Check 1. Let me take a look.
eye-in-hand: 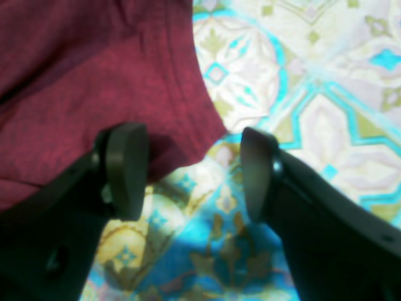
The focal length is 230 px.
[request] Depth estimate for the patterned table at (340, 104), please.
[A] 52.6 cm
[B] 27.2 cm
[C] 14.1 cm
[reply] C
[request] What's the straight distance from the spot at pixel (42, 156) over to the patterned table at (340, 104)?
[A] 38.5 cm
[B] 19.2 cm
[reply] B
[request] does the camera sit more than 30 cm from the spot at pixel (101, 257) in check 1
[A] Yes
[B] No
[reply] B
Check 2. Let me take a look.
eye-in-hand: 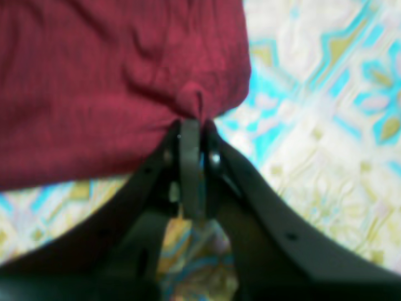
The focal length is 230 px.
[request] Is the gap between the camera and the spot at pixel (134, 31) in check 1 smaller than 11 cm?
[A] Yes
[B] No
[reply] B
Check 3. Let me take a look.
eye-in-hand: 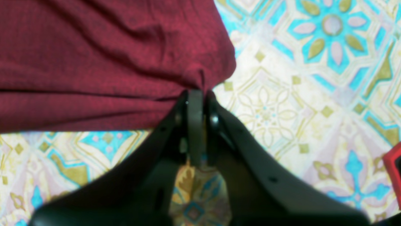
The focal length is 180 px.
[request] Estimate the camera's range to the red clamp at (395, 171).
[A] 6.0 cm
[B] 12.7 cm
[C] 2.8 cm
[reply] B
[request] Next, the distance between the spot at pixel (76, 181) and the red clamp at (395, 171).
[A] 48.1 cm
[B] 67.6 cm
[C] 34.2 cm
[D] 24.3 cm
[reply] D
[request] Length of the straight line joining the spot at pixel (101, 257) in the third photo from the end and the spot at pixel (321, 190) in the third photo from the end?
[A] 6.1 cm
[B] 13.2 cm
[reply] B
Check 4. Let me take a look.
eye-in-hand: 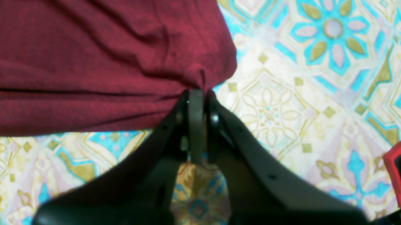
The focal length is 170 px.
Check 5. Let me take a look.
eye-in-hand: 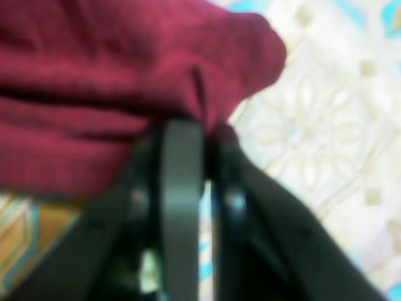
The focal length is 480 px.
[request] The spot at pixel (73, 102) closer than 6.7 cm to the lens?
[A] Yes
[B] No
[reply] B
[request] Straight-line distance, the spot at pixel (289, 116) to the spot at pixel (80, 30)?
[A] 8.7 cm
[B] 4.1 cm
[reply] A
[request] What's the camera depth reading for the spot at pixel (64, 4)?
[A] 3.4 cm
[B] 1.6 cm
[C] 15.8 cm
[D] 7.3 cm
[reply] C
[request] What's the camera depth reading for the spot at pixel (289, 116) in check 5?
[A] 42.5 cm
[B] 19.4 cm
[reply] B
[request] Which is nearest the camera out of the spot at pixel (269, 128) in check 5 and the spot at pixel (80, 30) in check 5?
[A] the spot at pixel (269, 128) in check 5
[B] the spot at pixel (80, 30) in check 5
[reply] B
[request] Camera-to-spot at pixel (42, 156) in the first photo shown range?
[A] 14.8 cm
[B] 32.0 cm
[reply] A
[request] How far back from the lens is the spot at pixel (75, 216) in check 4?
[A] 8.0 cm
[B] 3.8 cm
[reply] B
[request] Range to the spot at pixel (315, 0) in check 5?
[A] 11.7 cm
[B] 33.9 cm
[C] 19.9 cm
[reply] C
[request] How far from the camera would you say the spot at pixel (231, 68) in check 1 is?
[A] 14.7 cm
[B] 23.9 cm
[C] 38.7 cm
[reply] A
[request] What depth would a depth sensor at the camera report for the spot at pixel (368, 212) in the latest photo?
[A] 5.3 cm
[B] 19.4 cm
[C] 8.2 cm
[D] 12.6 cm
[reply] B
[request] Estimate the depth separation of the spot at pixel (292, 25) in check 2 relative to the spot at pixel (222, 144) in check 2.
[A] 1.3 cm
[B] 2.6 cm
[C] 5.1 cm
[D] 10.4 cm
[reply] C
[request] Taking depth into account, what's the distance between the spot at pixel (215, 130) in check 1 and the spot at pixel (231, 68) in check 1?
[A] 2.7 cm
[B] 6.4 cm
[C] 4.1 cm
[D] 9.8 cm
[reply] C
